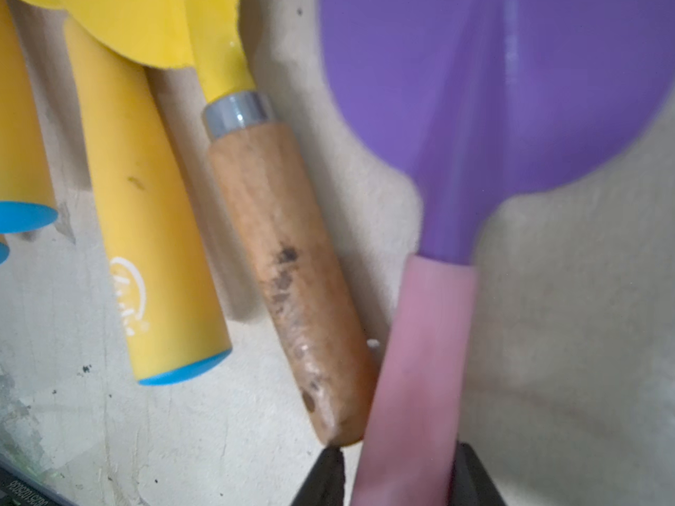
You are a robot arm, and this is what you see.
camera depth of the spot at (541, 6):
6.5 cm
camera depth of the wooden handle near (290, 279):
9.0 cm
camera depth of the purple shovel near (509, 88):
7.1 cm
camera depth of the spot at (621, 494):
7.8 cm
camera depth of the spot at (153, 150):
11.2 cm
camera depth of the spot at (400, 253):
9.7 cm
